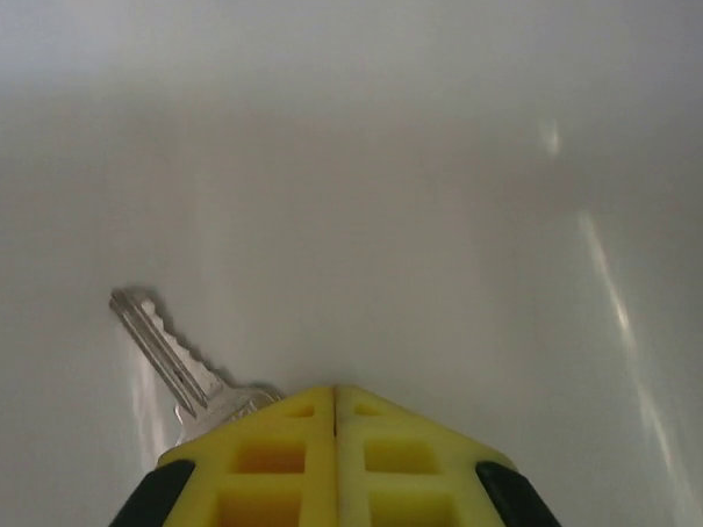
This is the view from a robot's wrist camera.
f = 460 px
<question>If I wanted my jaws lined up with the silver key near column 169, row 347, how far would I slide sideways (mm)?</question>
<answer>Left by 36 mm</answer>
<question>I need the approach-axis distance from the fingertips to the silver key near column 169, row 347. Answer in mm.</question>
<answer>9 mm</answer>
